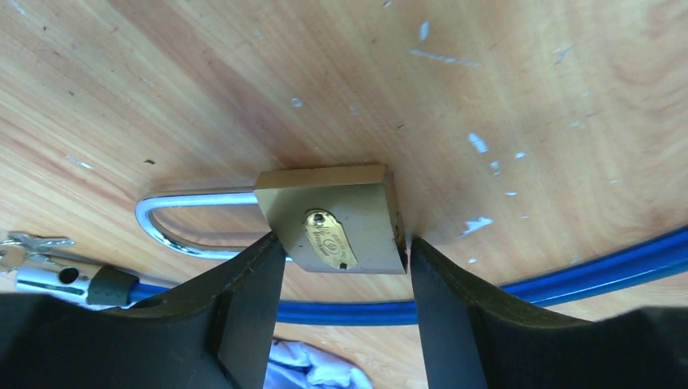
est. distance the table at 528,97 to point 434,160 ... 3.2 centimeters.
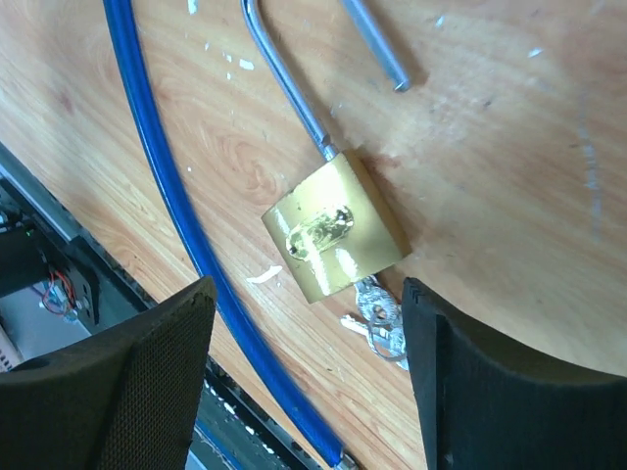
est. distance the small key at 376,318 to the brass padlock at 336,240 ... 3.8 centimeters.
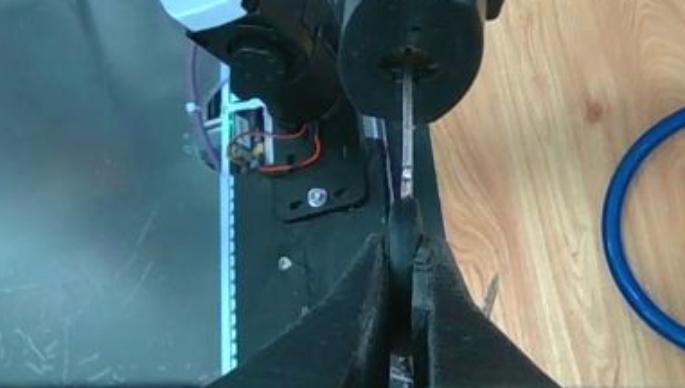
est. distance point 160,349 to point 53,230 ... 16.1 centimeters.
